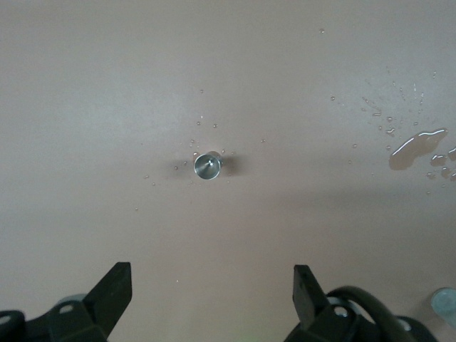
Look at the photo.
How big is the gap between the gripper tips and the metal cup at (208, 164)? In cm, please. 36
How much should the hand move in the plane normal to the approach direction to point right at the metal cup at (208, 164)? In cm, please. 3 left, then 5 up
